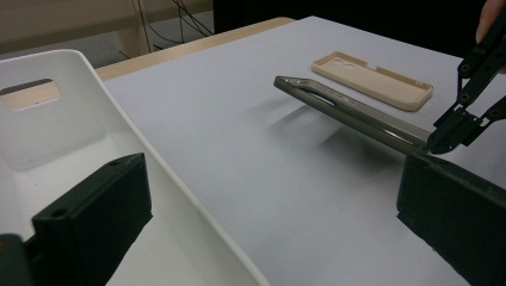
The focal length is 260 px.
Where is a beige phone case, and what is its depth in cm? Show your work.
Location: (399, 91)
Edges: (315, 61), (427, 100)
Span in the image = √((427 - 315)² + (100 - 61)²) = 119 px
Real span ≈ 17.2 cm
Depth = focal length × real span / span in the image = 260 × 17.2 / 119 = 37.6 cm
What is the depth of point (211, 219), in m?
0.109
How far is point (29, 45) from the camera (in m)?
1.281
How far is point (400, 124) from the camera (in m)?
0.259
